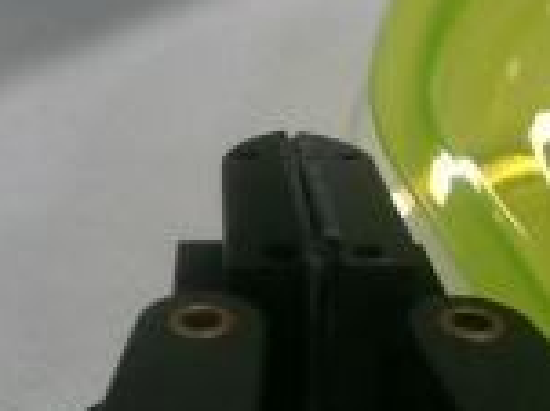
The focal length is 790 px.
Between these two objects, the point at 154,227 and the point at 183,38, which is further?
the point at 183,38

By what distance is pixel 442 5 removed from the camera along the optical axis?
18.3cm

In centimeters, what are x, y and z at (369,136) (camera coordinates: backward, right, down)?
(-17.2, 2.0, -1.5)

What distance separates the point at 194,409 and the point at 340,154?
0.07 metres

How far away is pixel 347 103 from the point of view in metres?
0.17

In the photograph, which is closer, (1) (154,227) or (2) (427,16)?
(1) (154,227)

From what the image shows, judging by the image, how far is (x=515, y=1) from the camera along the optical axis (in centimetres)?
18.8

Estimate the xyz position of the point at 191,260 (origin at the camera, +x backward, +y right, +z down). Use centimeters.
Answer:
(-9.6, -1.0, 0.7)

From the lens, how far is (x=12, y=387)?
0.455 ft

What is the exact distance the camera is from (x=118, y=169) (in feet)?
0.53

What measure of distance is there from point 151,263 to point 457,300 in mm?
81

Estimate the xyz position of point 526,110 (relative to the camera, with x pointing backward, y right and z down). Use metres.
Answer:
(-0.176, 0.055, -0.021)

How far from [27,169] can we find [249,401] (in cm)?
10.6

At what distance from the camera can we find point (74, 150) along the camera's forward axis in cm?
16.2

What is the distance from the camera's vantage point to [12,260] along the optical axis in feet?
0.49

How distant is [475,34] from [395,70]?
0.074 ft

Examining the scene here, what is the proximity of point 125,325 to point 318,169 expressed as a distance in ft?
0.18

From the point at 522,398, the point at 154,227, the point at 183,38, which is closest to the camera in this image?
the point at 522,398

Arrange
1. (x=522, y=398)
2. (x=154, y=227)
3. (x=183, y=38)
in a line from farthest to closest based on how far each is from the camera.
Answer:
1. (x=183, y=38)
2. (x=154, y=227)
3. (x=522, y=398)

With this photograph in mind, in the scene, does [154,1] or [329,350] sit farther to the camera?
[154,1]

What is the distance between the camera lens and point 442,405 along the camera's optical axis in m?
0.07

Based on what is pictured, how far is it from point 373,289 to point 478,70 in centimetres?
10.6

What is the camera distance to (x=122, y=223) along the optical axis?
156 mm
